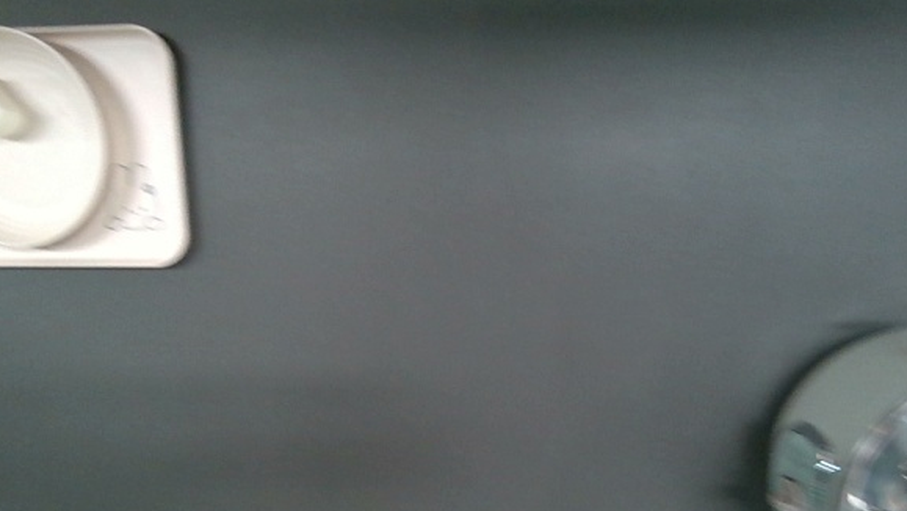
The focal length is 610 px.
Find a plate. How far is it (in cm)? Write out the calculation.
Pixel: (24, 192)
Edges: (24, 33), (24, 248)
Span in pixels = 248 - 33 = 215 px
Physical span ≈ 19.9 cm
Depth = focal length × physical span / span in pixels = 610 × 19.9 / 215 = 56.5 cm
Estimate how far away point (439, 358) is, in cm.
59.5
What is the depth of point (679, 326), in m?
0.567
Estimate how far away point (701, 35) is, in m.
0.514
